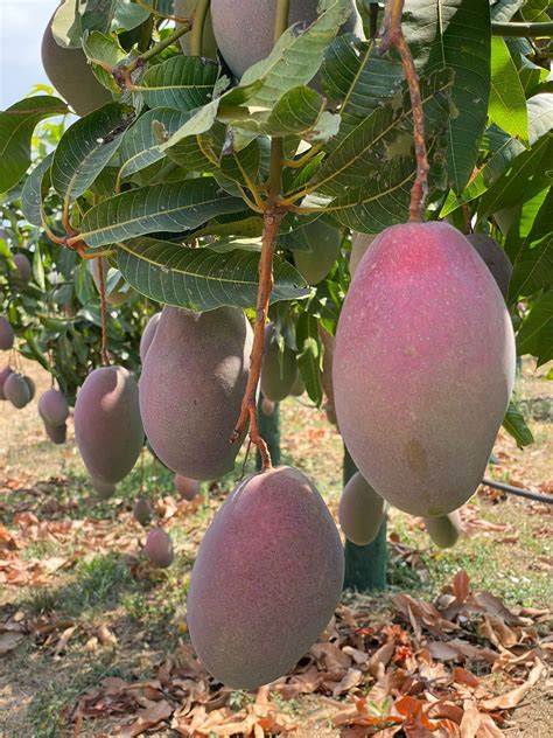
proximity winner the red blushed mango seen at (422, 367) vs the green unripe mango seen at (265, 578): the red blushed mango
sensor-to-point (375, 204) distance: 75.2cm
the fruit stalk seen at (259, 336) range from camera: 72.2cm
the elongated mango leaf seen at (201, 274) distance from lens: 80.8cm
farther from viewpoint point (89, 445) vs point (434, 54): point (89, 445)
